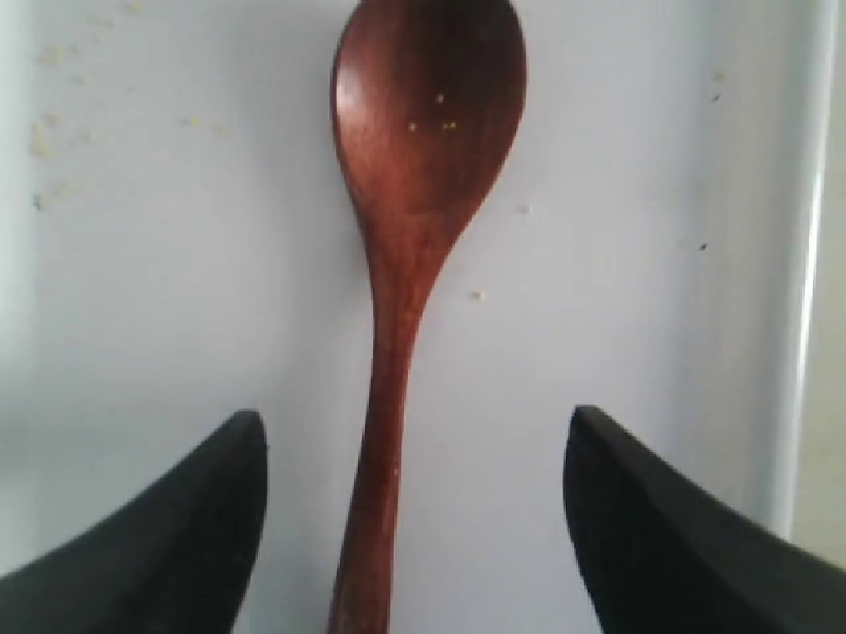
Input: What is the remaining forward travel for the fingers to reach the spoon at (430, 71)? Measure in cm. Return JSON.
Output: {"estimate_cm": 5.2}
